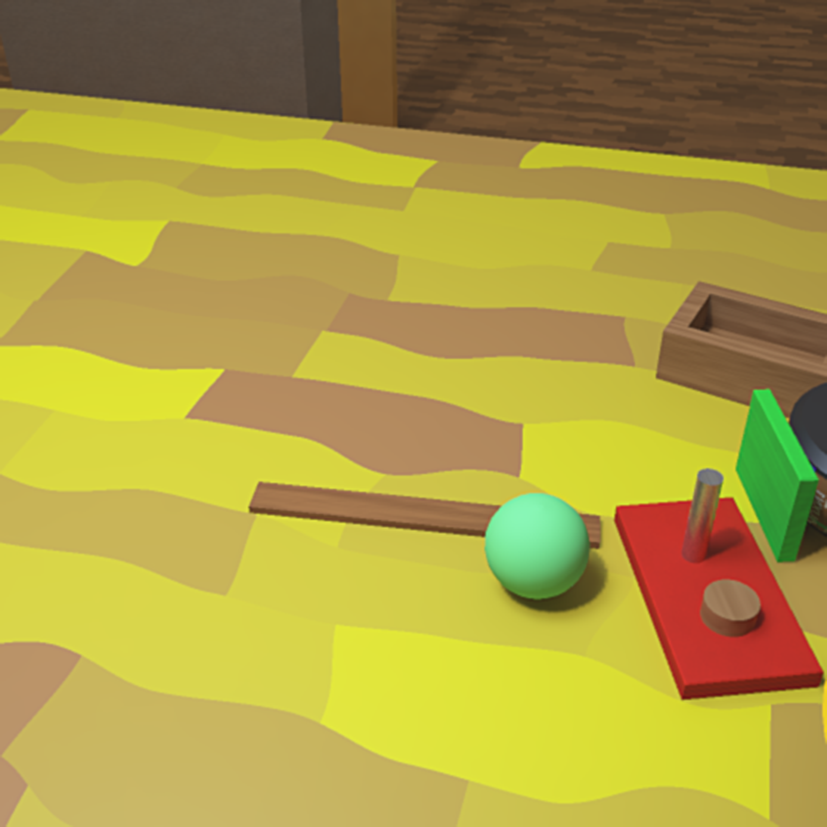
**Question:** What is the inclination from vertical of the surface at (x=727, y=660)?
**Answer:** around 90°

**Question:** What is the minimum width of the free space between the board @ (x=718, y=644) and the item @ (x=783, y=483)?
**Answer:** around 0.8 cm

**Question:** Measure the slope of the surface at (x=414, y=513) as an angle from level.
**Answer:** around 0°

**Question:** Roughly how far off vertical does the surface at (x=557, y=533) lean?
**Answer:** around 54°

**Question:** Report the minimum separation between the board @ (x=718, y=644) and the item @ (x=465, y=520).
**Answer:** around 0.6 cm

